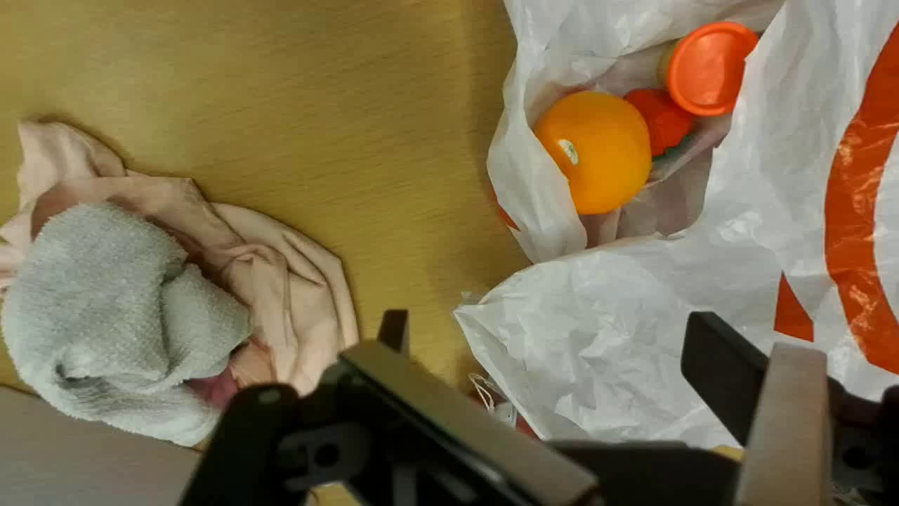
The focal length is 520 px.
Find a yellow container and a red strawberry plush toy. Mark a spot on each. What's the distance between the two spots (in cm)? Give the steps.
Yellow container: pixel (711, 69), depth ≈ 30.0 cm
Red strawberry plush toy: pixel (659, 121), depth ≈ 33.3 cm
Gap in the image plane ≈ 2.8 cm
Depth gap = 33.3 - 30.0 = 3.3 cm
Distance = sqrt(gap in the image plane^2 + depth gap^2) = sqrt(2.8^2 + 3.3^2) = 4.3 cm
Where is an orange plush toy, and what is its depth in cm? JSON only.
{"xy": [598, 152], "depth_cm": 30.9}
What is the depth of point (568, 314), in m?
0.343
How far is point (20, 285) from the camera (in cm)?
33.4
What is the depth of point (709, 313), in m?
0.155
